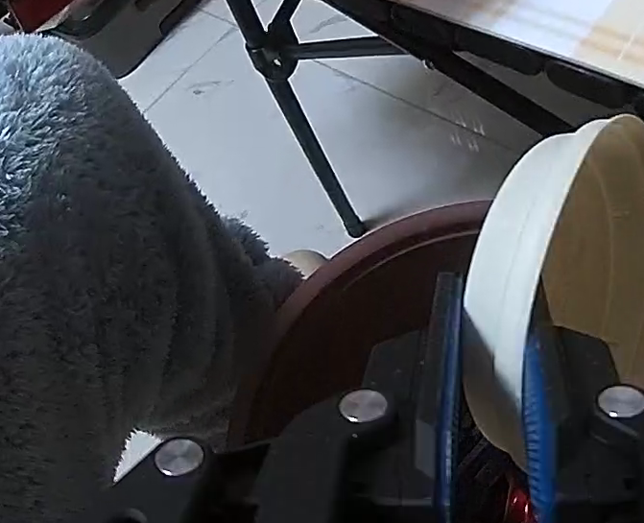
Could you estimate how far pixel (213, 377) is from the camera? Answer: Close to 358 mm.
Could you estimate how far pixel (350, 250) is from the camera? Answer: Close to 324 mm.
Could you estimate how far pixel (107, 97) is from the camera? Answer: Close to 277 mm.
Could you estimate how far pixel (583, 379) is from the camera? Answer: Close to 85 mm.
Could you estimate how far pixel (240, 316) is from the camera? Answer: Close to 387 mm.
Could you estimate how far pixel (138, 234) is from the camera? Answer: Close to 281 mm.
